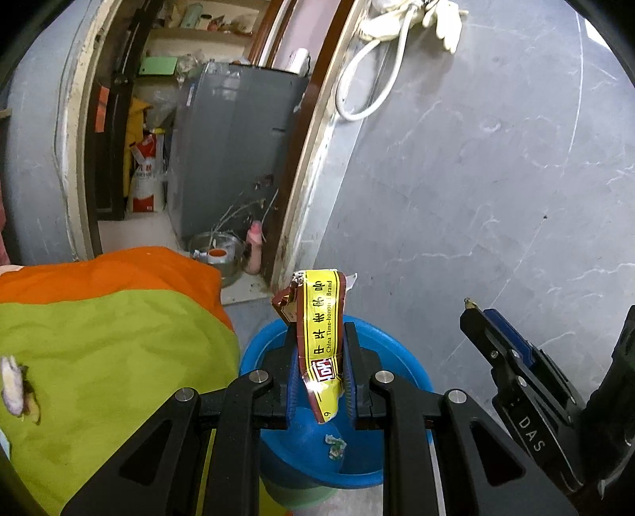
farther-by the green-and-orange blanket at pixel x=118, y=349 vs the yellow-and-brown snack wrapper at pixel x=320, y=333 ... 3 cm.
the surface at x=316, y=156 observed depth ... 71 cm.
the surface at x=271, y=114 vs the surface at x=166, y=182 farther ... The surface at x=166, y=182.
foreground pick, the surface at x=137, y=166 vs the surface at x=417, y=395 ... The surface at x=417, y=395.
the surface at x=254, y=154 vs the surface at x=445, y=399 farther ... The surface at x=254, y=154.
